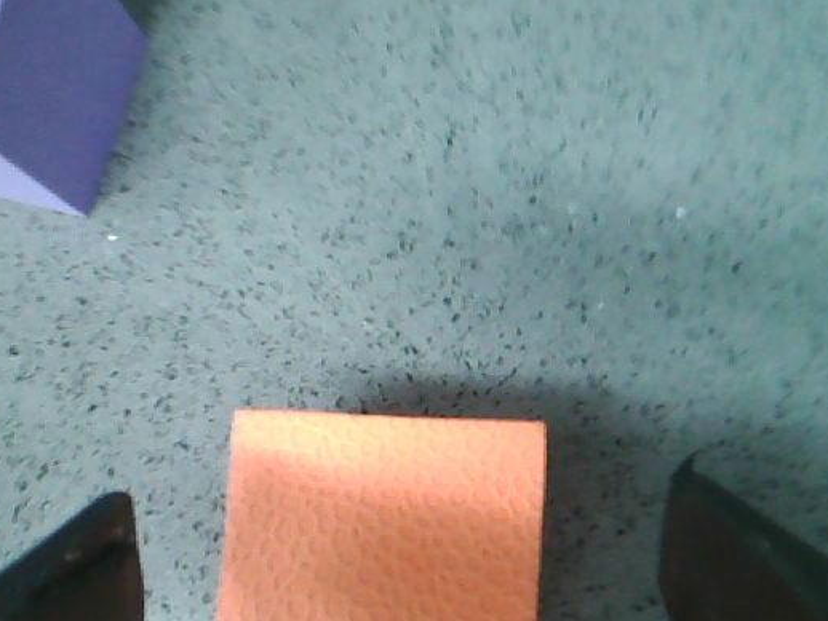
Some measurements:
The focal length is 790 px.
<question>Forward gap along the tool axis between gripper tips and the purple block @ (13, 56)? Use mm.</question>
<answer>98 millimetres</answer>
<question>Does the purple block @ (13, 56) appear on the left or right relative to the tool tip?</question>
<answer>Left</answer>
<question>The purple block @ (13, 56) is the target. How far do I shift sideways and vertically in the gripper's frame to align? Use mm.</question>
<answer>Left 91 millimetres, then up 64 millimetres</answer>
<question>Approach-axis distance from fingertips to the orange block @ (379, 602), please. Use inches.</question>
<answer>0.6 inches</answer>
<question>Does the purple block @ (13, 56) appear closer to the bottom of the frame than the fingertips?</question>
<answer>No</answer>
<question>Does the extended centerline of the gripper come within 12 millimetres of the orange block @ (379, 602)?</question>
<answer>No</answer>
